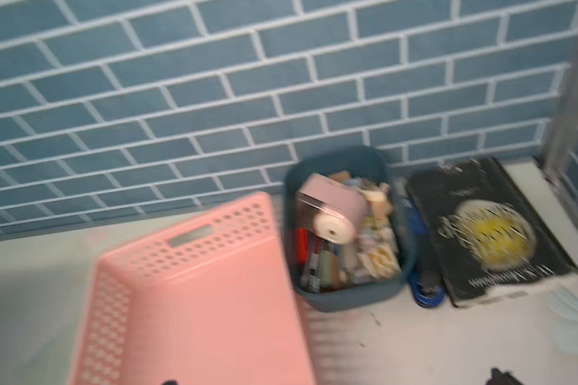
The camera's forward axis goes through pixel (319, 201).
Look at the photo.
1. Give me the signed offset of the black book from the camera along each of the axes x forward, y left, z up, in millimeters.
(409, -225, -53)
